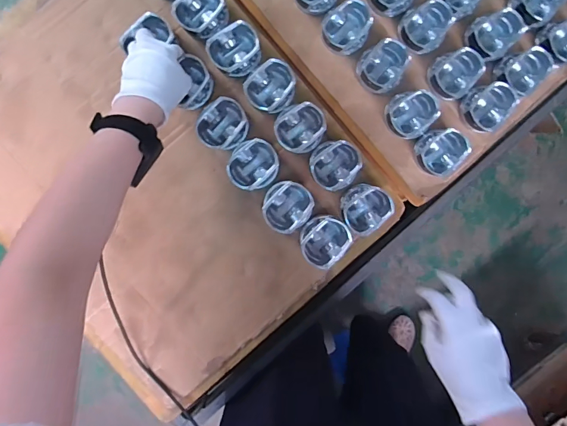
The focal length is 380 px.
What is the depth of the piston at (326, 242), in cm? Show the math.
Endpoints: (305, 259), (342, 222)
True span ≈ 8.2 cm
Span in the image = √((342 - 305)² + (259 - 222)²) = 52 px
Depth = focal length · true span / span in the image = 380 · 8.2 / 52 = 59.9 cm
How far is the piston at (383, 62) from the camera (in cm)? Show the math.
Endpoints: (364, 85), (404, 45)
True span ≈ 9.1 cm
Span in the image = √((404 - 364)² + (85 - 45)²) = 57 px
Depth = focal length · true span / span in the image = 380 · 9.1 / 57 = 60.7 cm
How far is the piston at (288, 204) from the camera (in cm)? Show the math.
Endpoints: (288, 180), (288, 234)
True span ≈ 8.3 cm
Span in the image = 234 - 180 = 54 px
Depth = focal length · true span / span in the image = 380 · 8.3 / 54 = 58.4 cm
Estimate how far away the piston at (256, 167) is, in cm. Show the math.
Endpoints: (227, 164), (280, 164)
True span ≈ 8.1 cm
Span in the image = 280 - 227 = 53 px
Depth = focal length · true span / span in the image = 380 · 8.1 / 53 = 58.1 cm
